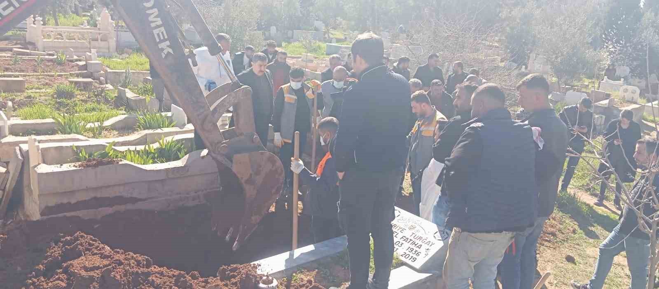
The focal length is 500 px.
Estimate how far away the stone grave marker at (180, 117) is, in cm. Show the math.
Edges: (174, 104), (182, 128)
Physical size across the view ≈ 36.1 cm
Size in the image = √((182 - 174)² + (128 - 104)²) = 25 px
Depth = focal length · physical size / size in the image = 500 · 36.1 / 25 = 722.0 cm
